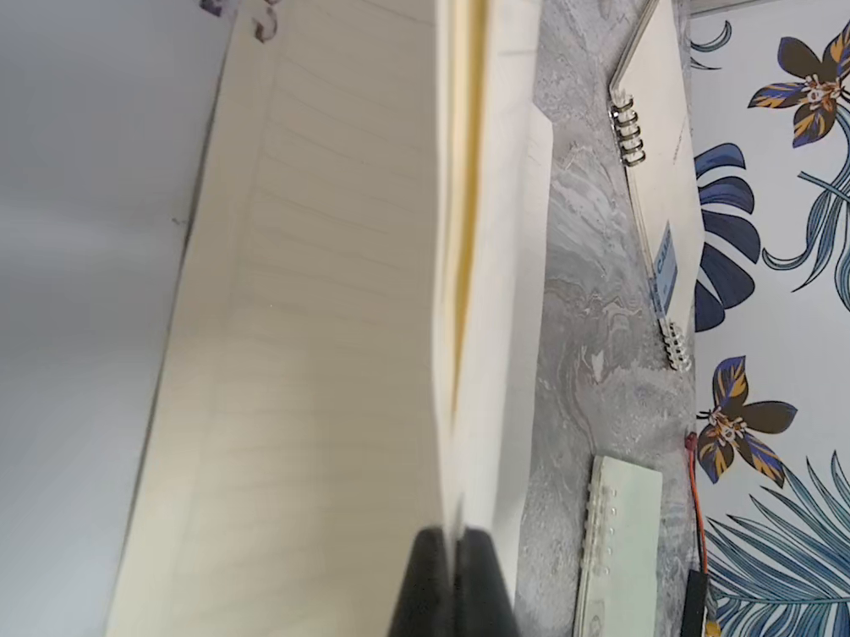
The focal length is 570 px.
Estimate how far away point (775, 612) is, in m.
0.613
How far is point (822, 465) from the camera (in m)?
0.592
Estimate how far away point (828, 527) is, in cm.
58.7
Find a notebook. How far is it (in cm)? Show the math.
Location: (648, 84)
Edges: (639, 22), (680, 369)
Span in pixels = √((680 − 639)² + (369 − 22)²) = 349 px
Real span ≈ 27.1 cm
Depth = focal length × real span / span in pixels = 570 × 27.1 / 349 = 44.3 cm
